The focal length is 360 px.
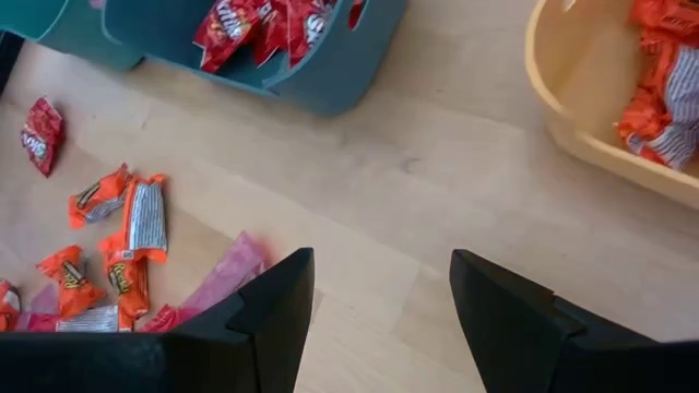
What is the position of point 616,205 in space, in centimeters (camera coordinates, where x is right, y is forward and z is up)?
(13.4, 17.6, -0.4)

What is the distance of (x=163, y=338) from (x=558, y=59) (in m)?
0.198

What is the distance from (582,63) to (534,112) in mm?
34

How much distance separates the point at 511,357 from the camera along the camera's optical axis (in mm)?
73

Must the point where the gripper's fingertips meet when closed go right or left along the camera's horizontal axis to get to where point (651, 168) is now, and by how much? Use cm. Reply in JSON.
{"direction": "right", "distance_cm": 10.2}

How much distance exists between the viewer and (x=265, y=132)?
0.277 m

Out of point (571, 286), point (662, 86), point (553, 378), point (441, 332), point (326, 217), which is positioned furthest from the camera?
point (326, 217)

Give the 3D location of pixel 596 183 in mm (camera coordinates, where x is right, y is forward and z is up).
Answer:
(127, 181, 8)

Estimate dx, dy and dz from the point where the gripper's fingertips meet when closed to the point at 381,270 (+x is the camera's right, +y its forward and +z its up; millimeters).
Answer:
(8, 111, -26)

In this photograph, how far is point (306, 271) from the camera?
0.296 feet

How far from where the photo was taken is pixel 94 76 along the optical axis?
0.392 meters

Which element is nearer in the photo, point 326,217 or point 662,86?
point 662,86

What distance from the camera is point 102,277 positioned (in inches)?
12.81

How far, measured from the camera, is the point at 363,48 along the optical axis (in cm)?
20.8

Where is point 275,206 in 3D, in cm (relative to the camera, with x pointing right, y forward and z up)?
(-5.6, 26.2, -0.6)

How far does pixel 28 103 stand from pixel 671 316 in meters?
0.649

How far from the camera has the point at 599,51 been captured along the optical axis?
0.188 m

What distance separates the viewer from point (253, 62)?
291 mm

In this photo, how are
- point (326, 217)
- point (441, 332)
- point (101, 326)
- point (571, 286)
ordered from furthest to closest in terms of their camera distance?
1. point (101, 326)
2. point (326, 217)
3. point (441, 332)
4. point (571, 286)

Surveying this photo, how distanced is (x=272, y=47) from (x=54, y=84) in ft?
1.104

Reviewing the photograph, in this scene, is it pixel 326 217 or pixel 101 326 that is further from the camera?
pixel 101 326

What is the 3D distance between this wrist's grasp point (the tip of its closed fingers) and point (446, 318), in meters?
0.112

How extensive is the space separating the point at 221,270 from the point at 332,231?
0.320 feet

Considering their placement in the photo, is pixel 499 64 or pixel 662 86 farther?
pixel 499 64

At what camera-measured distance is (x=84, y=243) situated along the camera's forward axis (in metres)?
0.346

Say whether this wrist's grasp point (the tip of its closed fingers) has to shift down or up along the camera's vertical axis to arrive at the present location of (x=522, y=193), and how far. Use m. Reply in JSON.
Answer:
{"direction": "up", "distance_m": 0.021}

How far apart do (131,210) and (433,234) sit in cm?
24.2
